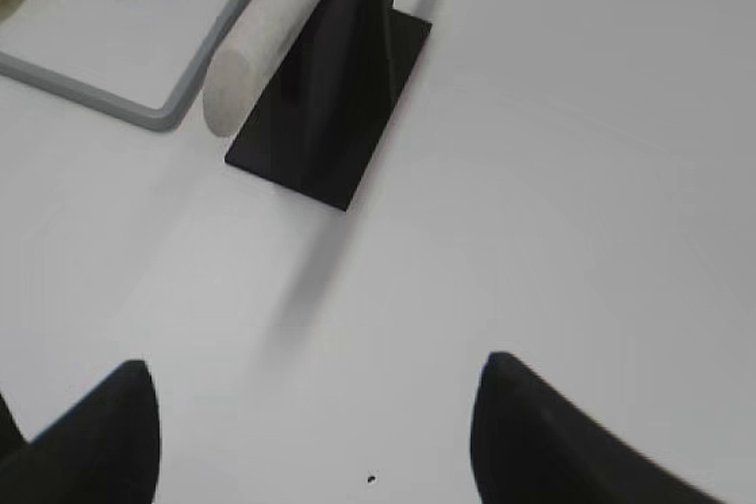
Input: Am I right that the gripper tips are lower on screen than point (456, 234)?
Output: Yes.
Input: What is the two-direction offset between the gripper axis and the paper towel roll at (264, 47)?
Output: 0.017 m left and 0.048 m up.
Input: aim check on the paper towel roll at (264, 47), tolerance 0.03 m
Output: No.
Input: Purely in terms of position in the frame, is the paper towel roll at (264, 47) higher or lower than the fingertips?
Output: Higher.
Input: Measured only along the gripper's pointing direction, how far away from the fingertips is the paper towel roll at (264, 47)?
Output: 0.151 m forward.
